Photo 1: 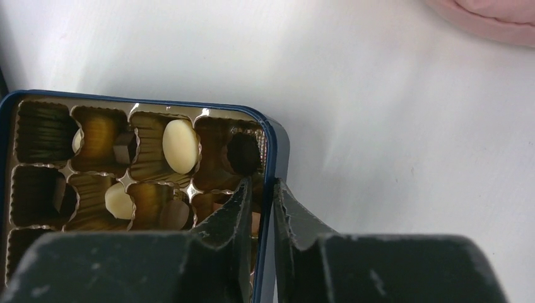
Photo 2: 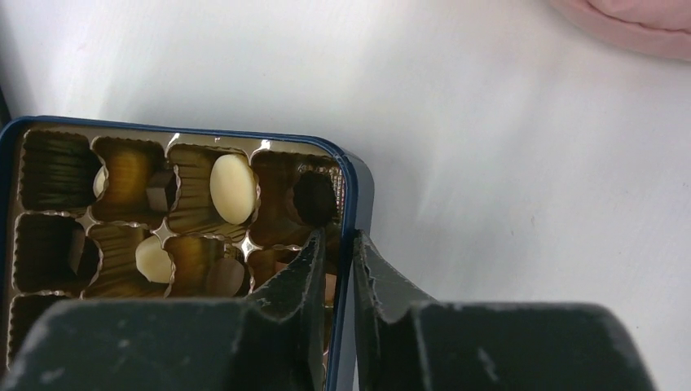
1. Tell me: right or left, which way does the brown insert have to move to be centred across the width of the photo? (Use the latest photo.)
Right.
